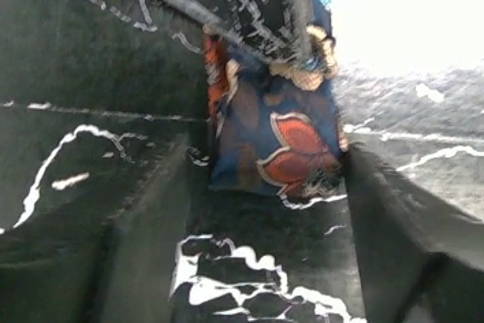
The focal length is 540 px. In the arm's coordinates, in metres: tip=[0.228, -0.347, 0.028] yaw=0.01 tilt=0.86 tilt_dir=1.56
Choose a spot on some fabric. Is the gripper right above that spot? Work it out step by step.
Fabric: at (275, 121)
Going straight down, the gripper lands at: (268, 151)
Error right in the picture ≈ 0.002 m
Error up in the picture ≈ 0.009 m
Picture right, in the arm's axes = (cos(yaw), sin(yaw)) = (cos(0.01), sin(0.01)) = (1.000, 0.010)
Picture up, in the arm's axes = (-sin(yaw), cos(yaw)) = (-0.010, 1.000)
Move = error right × picture right + error up × picture up = 0.002 × (1.000, 0.010) + 0.009 × (-0.010, 1.000) = (0.002, 0.009) m
Goal = tip + move = (0.228, -0.347) + (0.002, 0.009) = (0.230, -0.338) m
Distance to move = √(0.002² + 0.009²) = 0.009 m
Lined up (within 0.02 m)? 0.009 < 0.02, so yes
